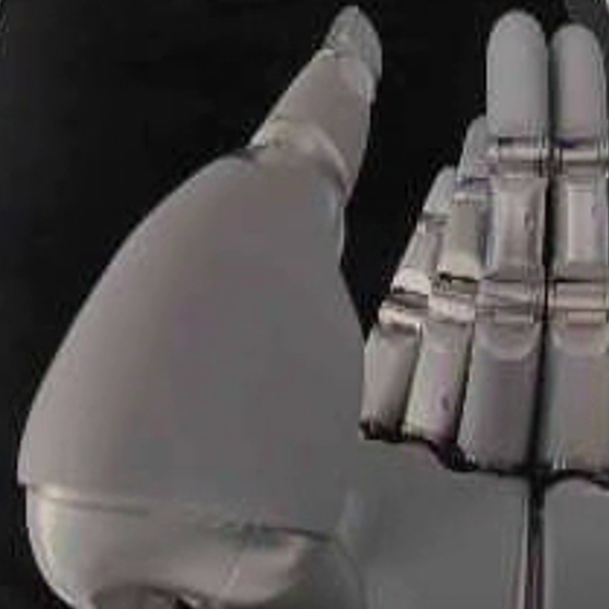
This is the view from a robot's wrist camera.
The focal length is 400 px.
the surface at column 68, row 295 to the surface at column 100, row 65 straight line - 50.0 cm
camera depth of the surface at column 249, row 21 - 81.0 cm
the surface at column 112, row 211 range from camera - 81.6 cm
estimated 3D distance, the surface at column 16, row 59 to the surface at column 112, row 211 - 72.9 cm
